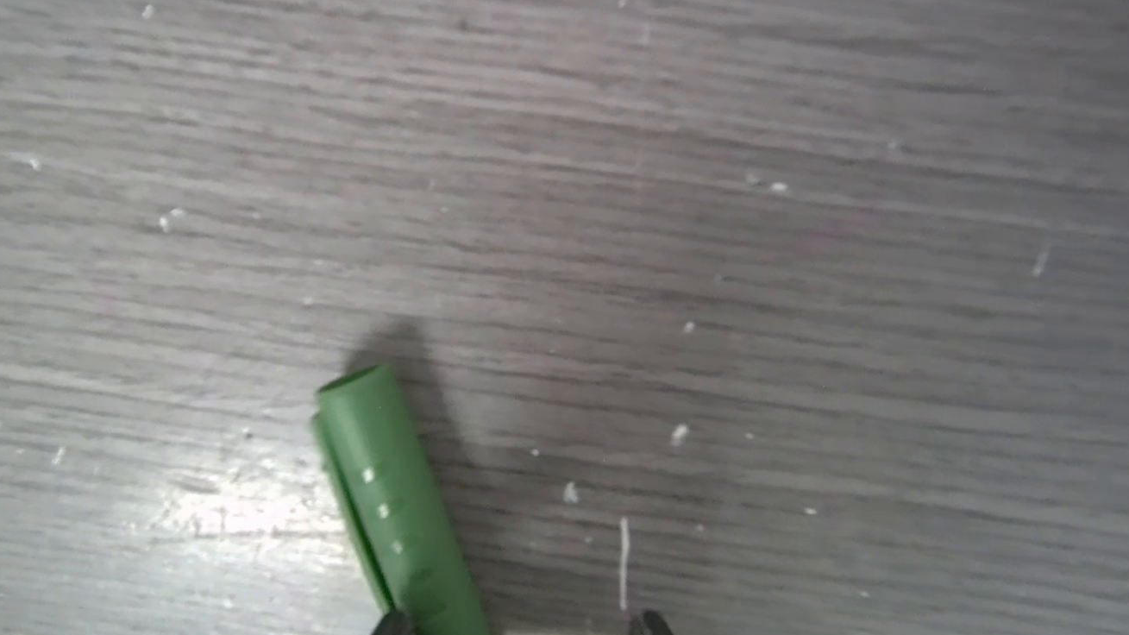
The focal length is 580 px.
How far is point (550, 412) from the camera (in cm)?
10.0
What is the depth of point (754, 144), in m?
0.091
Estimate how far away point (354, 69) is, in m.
0.094
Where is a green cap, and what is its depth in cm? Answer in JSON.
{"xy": [380, 473], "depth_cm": 9.4}
